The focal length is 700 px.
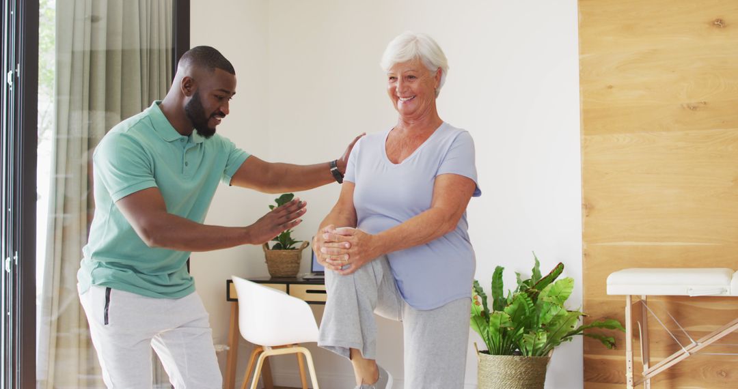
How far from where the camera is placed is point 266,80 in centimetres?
456

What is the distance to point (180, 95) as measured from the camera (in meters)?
2.06

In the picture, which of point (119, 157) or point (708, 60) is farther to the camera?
point (708, 60)

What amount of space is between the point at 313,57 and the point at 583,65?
1.66 meters

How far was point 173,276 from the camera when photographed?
6.59 feet

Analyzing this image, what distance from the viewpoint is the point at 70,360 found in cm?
291

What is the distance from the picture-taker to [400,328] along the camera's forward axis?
13.6ft

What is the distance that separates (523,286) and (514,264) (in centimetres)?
35

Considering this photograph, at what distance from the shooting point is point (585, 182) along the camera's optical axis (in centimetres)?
385

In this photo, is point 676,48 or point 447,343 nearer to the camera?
point 447,343

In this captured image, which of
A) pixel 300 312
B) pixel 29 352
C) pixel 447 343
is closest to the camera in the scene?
pixel 447 343

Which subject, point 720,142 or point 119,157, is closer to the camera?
point 119,157

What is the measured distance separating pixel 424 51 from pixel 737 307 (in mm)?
2571

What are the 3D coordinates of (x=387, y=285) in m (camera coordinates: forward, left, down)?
(1.78, -0.05, 0.23)

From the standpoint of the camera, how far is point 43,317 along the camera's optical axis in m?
2.79

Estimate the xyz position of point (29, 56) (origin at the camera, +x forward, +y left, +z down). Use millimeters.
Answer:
(2715, 1316, -534)

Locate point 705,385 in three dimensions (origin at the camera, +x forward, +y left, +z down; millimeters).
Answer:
(3604, -1733, 983)

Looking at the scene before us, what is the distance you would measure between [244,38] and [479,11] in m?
1.44

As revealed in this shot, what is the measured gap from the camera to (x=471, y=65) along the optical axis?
162 inches

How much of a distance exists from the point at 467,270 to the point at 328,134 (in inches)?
107

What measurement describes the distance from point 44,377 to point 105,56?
138cm

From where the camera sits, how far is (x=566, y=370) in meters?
3.84

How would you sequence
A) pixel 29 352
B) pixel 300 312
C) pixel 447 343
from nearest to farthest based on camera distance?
pixel 447 343, pixel 29 352, pixel 300 312
